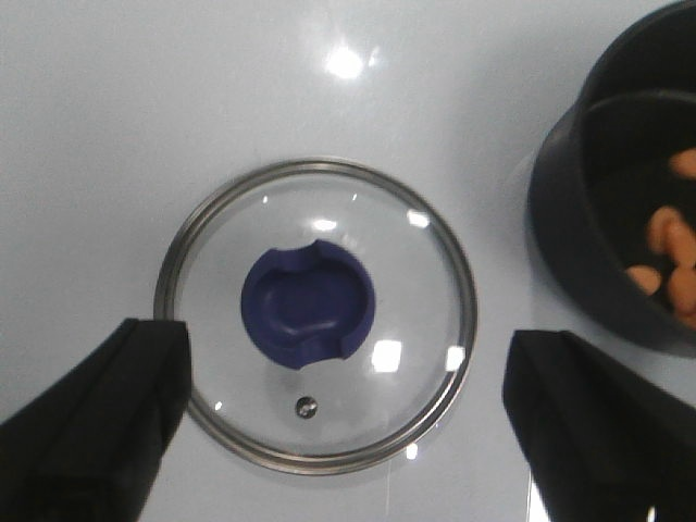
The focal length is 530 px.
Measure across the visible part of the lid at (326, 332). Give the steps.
Physical span ≈ 17.2 cm
Opposite edges: (267, 167), (373, 464)
Span in the image = √((373 - 267)² + (464 - 167)²) = 315 px
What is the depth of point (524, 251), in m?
0.301
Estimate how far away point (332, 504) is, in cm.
27.8
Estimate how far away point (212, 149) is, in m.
0.319
